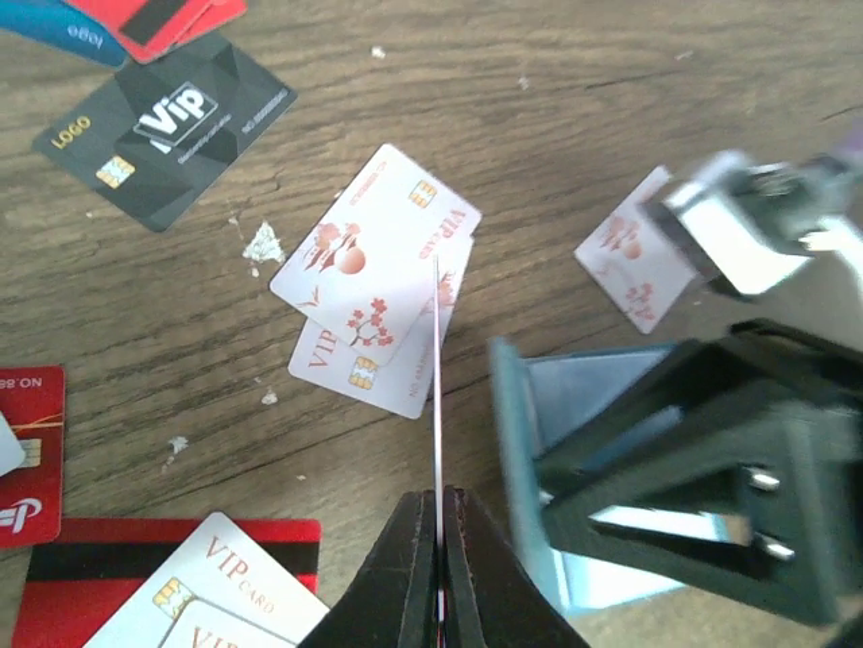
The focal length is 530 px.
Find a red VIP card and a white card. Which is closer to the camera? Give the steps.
Red VIP card: at (31, 392), depth ≈ 16.6 cm
White card: at (627, 255), depth ≈ 26.4 cm
Comparison: 16.6 < 26.4
Closer: red VIP card
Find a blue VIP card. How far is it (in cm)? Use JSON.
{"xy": [46, 20], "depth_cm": 19.5}
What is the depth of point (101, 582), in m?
0.160
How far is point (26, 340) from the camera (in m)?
0.170
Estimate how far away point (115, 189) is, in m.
0.190
